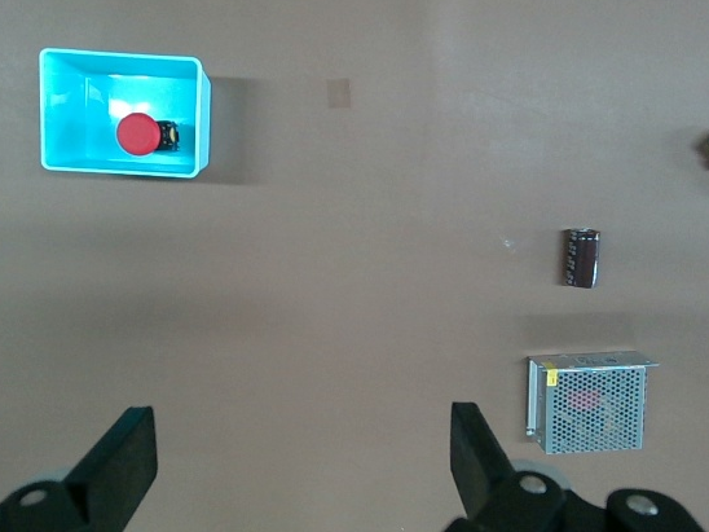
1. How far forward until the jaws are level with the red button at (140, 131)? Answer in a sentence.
The along-axis distance from the fingertips to the red button at (140, 131) works out to 29 centimeters.
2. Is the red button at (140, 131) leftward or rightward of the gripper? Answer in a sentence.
For alignment with the red button at (140, 131), the direction of travel is left.
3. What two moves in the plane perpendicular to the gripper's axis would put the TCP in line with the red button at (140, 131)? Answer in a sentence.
The in-plane displacement from the gripper axis to the red button at (140, 131) amounts to 17 centimeters left and 12 centimeters up.
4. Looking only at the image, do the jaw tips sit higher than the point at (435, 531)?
Yes.
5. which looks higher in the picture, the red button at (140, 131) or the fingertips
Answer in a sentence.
The red button at (140, 131) is higher in the picture.
